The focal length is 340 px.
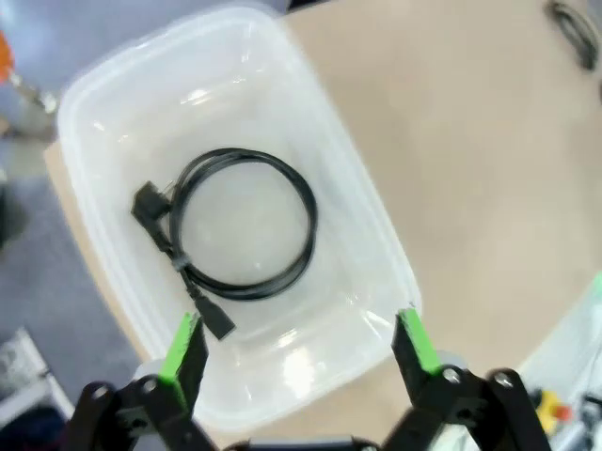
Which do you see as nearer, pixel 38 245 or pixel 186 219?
pixel 186 219

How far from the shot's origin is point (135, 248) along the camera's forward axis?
1.001 ft

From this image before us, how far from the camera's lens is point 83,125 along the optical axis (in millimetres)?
253

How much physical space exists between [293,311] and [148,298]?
0.159 meters

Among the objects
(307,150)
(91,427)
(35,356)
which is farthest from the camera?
(35,356)

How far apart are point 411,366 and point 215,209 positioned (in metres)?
0.275

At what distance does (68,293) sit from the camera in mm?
1115

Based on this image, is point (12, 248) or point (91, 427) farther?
point (12, 248)

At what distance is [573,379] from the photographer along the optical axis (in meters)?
0.606

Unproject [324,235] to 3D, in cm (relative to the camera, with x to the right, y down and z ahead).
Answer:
(2.6, 0.3, 36.6)

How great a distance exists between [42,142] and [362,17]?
137.8 cm

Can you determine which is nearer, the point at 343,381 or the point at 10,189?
the point at 343,381

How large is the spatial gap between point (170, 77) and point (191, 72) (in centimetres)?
2.2

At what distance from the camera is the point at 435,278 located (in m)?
0.391

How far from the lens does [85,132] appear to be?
256 mm

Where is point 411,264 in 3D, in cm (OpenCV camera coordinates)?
(13.1, 3.8, 38.7)

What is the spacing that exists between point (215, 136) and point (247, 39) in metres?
0.111

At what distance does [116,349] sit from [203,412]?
1142 mm

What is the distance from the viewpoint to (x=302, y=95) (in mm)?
270

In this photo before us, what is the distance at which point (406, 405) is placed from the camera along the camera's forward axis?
14.90 inches

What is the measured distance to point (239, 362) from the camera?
0.347 m

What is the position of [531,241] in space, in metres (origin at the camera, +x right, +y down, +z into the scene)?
(0.339, 0.014, 0.420)

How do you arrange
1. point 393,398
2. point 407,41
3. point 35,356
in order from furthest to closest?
1. point 35,356
2. point 407,41
3. point 393,398
